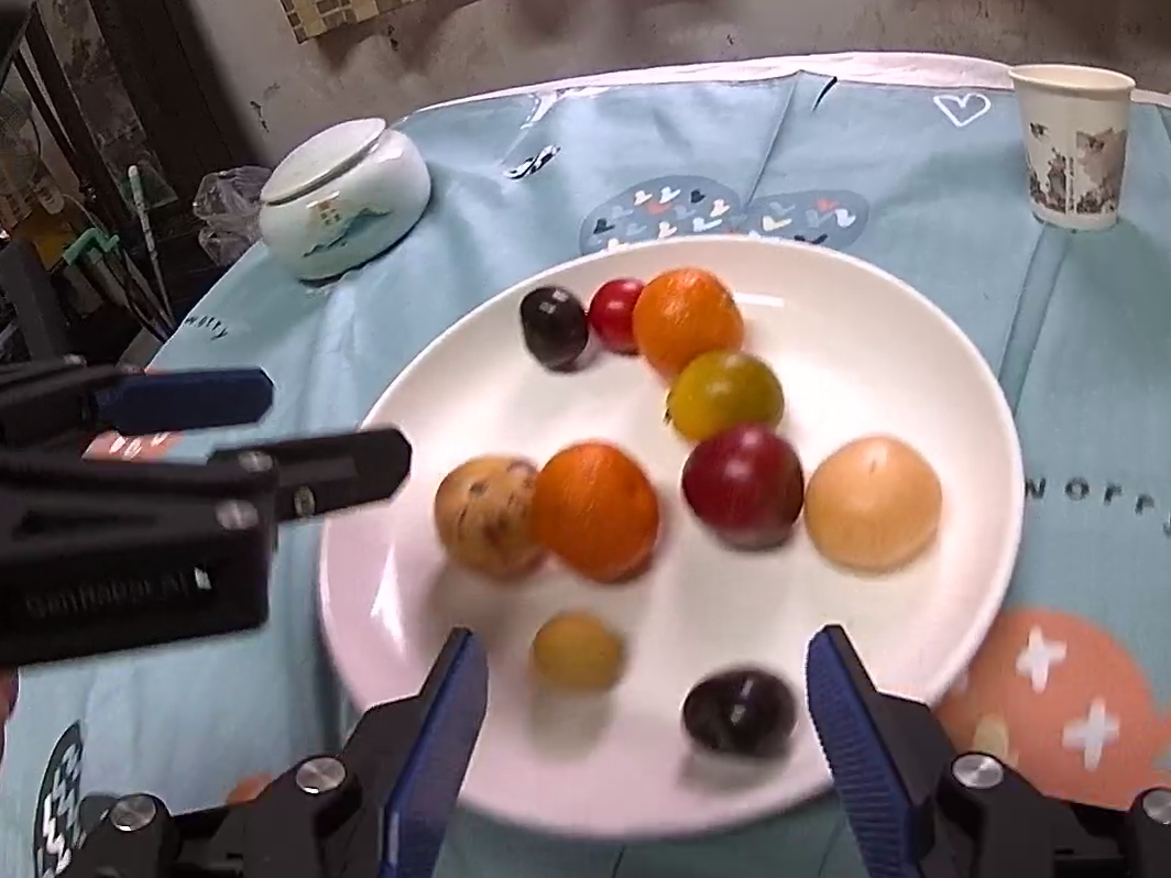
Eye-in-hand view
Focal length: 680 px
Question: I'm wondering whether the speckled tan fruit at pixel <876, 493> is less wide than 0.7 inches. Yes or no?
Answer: No.

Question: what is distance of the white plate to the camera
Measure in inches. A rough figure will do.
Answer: 10 inches.

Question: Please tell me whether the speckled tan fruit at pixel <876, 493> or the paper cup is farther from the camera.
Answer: The paper cup.

